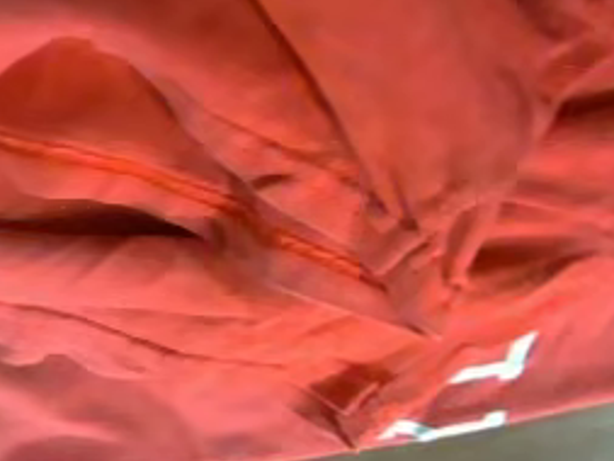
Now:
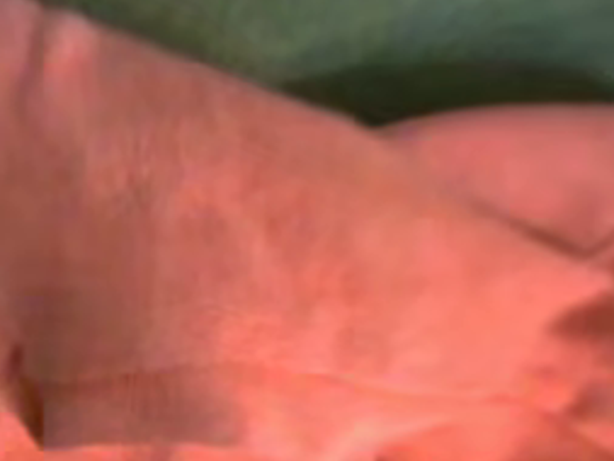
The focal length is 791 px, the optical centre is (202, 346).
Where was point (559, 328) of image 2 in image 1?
out of view
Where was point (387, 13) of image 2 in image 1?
out of view
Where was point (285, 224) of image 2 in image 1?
out of view
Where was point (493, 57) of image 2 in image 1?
out of view
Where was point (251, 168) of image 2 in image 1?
out of view
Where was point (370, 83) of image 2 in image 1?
out of view
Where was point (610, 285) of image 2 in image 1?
out of view
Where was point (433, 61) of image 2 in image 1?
out of view
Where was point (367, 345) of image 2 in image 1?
out of view
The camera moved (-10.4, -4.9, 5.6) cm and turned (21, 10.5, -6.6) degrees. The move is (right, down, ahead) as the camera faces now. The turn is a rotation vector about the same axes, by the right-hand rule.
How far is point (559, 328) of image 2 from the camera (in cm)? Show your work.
In image 1: out of view, so can't triangulate
Depth ≈ 12.3 cm
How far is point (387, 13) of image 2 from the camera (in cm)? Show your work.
In image 1: out of view, so can't triangulate
Depth ≈ 12.8 cm
